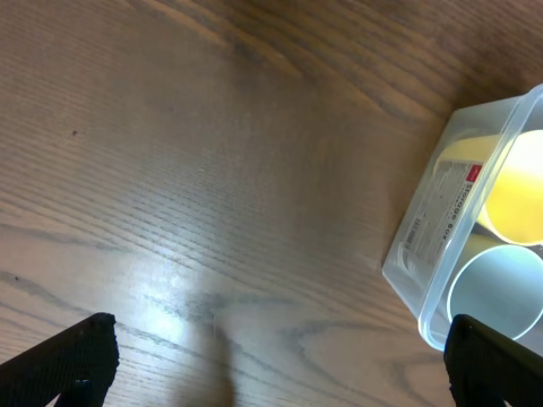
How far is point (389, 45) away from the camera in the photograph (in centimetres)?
29.6

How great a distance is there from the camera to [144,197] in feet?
0.979

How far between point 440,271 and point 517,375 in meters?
0.182

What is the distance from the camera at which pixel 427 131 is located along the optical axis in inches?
12.33

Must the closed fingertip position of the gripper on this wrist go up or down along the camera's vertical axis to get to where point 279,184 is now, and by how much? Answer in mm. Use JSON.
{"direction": "up", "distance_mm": 50}

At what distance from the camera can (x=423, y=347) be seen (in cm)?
35.5

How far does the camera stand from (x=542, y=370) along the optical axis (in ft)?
0.210

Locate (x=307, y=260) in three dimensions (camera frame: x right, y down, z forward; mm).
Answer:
(31, 50, 324)

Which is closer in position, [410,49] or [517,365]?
[517,365]

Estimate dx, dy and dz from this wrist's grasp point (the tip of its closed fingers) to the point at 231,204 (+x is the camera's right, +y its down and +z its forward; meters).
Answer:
(-0.034, -0.034, 0.212)

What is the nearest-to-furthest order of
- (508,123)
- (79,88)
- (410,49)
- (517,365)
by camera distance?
(517,365)
(508,123)
(79,88)
(410,49)

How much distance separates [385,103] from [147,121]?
193 mm

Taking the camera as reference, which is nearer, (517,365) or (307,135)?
(517,365)

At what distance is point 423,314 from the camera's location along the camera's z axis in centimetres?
23.8

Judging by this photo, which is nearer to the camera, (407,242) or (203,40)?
(203,40)

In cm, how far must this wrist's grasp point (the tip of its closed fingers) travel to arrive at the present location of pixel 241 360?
26.7

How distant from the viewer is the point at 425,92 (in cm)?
30.6

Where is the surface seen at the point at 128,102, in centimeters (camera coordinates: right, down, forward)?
(-11.0, -7.8, 28.3)

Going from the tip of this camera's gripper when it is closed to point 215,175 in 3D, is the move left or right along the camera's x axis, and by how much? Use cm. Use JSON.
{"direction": "left", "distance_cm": 4.6}

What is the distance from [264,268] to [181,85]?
0.542 ft

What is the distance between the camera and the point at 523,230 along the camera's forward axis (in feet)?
0.826

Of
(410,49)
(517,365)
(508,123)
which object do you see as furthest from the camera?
(410,49)

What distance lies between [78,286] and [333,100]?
0.261 m

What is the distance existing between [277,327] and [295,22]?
10.19 inches

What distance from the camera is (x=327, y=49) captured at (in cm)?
29.1

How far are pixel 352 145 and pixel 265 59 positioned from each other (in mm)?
99

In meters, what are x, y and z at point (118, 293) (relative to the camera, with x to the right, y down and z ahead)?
(-0.130, 0.076, 0.312)
